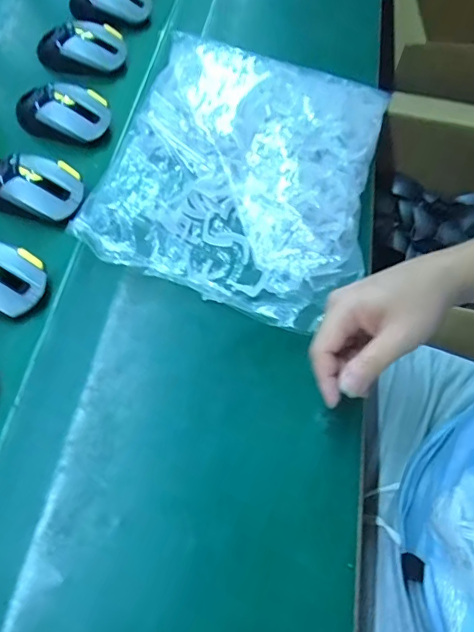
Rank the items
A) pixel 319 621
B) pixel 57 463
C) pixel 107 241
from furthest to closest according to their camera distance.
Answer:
pixel 107 241 → pixel 57 463 → pixel 319 621

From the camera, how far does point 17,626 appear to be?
33.3 centimetres

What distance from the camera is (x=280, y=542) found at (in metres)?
0.37

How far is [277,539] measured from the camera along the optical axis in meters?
0.37

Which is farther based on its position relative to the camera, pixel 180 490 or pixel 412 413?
pixel 412 413

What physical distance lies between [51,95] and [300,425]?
0.47 meters

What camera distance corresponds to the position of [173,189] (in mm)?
509

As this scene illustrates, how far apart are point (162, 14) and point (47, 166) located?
0.42 m

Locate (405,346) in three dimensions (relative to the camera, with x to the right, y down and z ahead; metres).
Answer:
(0.128, 0.023, 0.357)

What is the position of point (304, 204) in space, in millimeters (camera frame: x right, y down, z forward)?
(72, -117, 496)

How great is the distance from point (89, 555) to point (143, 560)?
41 millimetres

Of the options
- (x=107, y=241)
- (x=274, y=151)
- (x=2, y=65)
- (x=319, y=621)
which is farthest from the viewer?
(x=2, y=65)

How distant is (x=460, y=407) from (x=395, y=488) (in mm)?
109

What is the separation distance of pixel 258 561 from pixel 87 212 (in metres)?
0.35

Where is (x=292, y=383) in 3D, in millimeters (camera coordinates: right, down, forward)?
(50, 61, 425)

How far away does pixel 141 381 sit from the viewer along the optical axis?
0.42 m

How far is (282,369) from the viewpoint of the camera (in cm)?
43.0

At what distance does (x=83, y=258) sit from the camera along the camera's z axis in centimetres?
47.1

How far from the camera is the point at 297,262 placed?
45.5 cm

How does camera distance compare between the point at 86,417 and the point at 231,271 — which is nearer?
the point at 86,417

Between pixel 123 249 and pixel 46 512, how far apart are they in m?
0.24

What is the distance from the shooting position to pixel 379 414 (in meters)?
0.54

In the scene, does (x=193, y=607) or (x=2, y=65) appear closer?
(x=193, y=607)
